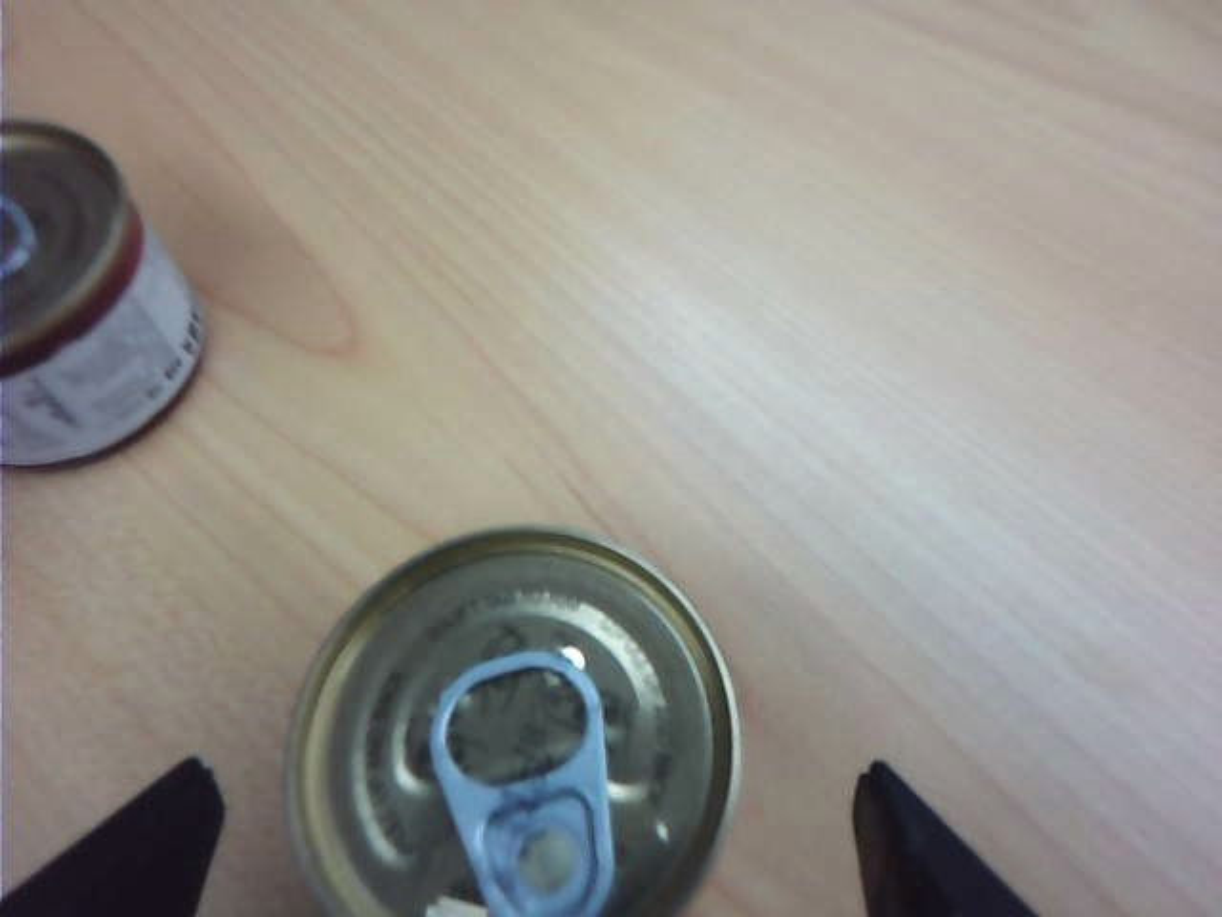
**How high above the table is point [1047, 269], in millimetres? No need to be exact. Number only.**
0

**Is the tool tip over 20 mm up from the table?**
Yes.

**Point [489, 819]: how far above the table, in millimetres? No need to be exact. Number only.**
40

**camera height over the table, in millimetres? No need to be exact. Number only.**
156

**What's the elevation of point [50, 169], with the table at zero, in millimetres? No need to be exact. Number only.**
43

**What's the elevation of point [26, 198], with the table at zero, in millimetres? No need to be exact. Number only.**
43

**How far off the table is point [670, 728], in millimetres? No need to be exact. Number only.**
40

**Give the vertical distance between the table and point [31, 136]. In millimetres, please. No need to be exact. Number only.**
44

